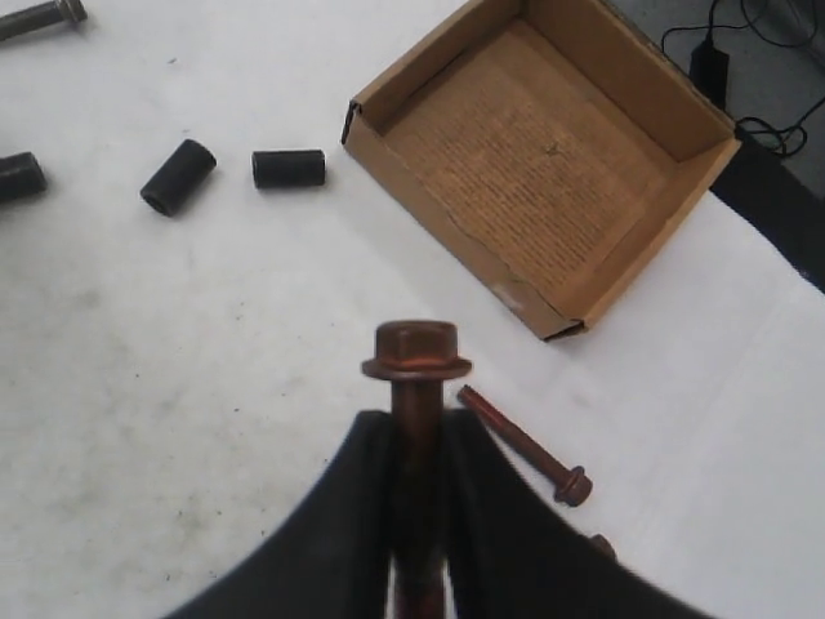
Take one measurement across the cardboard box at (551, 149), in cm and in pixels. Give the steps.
Physical size: about 15.4 cm
Edges: (431, 33), (656, 249)
Apparent size = sqrt((656 - 431)^2 + (249 - 33)^2) = 312 px
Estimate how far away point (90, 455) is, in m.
0.260
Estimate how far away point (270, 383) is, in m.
0.286
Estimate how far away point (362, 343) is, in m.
0.302
